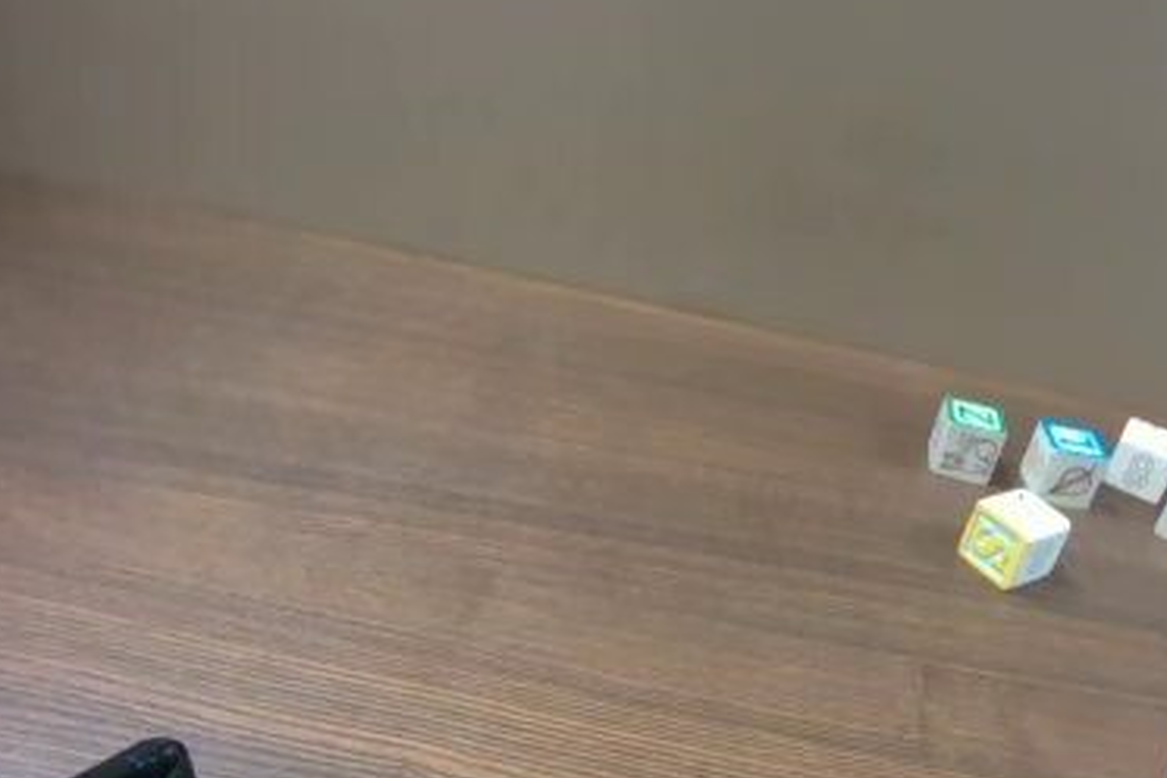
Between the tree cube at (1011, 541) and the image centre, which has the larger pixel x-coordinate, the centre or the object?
the object
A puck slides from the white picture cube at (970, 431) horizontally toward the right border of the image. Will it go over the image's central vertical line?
no
